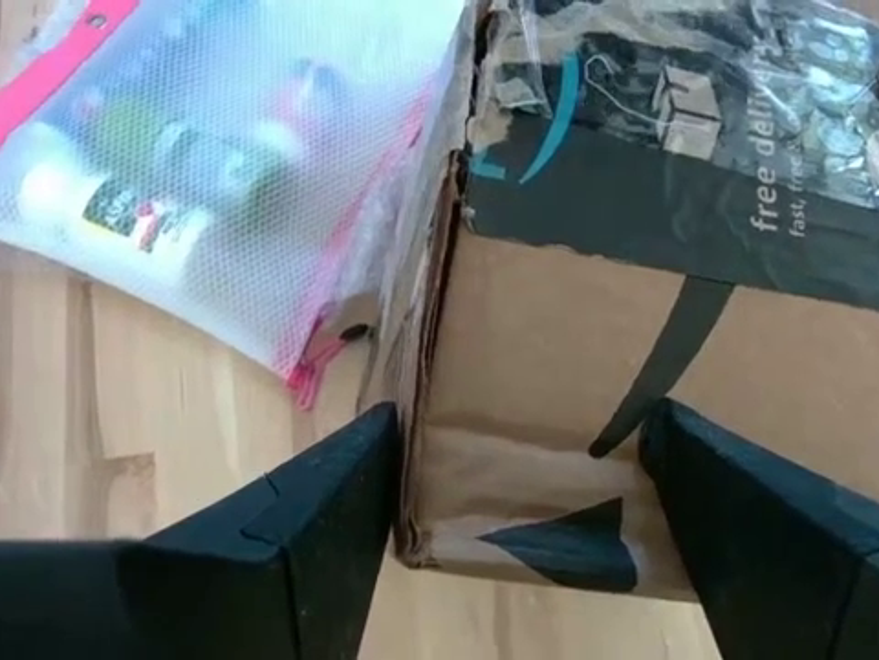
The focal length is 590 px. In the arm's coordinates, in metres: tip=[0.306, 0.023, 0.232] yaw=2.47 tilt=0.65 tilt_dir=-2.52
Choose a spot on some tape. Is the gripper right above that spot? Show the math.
Tape: at (687, 110)
Spot straight below the gripper: (528, 439)
Error right in the image ≈ 0.029 m
Error up in the image ≈ 0.061 m
Image right, in the arm's axes = (cos(yaw), sin(yaw)) = (cos(2.47), sin(2.47)) = (-0.783, 0.622)
Image up, in the arm's axes = (-sin(yaw), cos(yaw)) = (-0.622, -0.783)
Move = error right × image right + error up × image up = 0.029 × (-0.783, 0.622) + 0.061 × (-0.622, -0.783) = (-0.061, -0.030) m
Target = tip + move = (0.306, 0.023) + (-0.061, -0.030) = (0.245, -0.007) m
Distance to move = √((-0.061)² + (-0.030)²) = 0.068 m
Lined up (within 0.02 m)? 0.068 ≥ 0.02, so no
